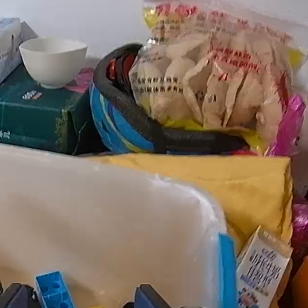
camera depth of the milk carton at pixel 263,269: 13.2 inches
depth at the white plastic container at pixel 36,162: 10.1 inches
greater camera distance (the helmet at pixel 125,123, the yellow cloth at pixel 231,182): the helmet
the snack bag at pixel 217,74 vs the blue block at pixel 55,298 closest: the blue block
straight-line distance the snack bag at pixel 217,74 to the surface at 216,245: 10.5 inches
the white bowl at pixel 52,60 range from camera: 19.1 inches
